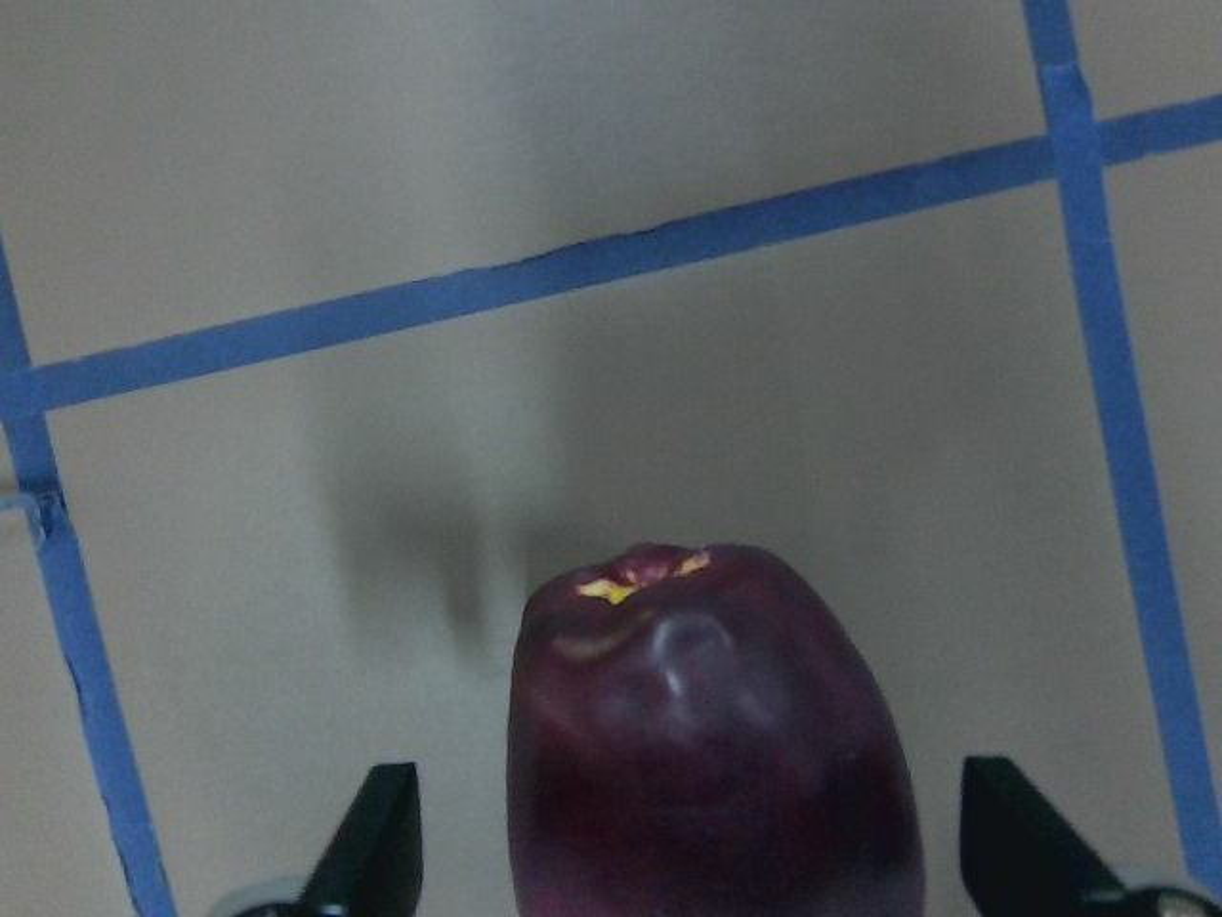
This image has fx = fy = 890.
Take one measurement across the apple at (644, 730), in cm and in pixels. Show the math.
Physical size ≈ 7.5 cm
Endpoints: (508, 730), (896, 730)
Size in pixels = 896 - 508 = 388 px
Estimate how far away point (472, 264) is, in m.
0.19
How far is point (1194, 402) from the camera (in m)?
0.19
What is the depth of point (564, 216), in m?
0.19
